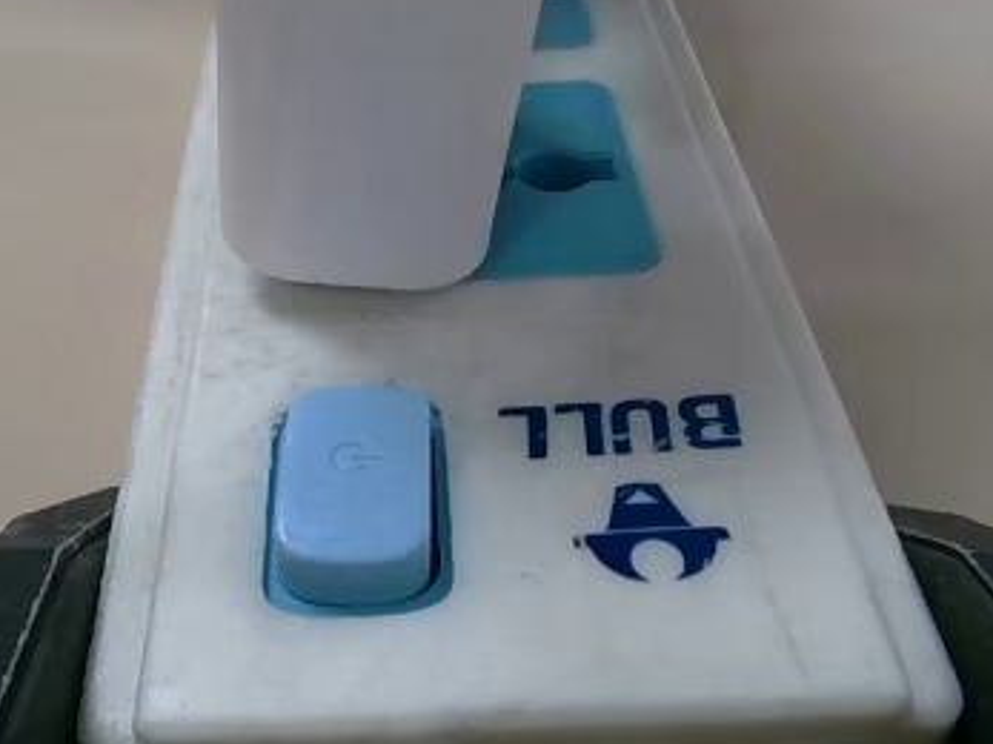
the pale blue switch @ (353,459) span across: 11 mm
3D dist the pale blue switch @ (353,459) to the blue printed logo @ (645,516): 21 mm
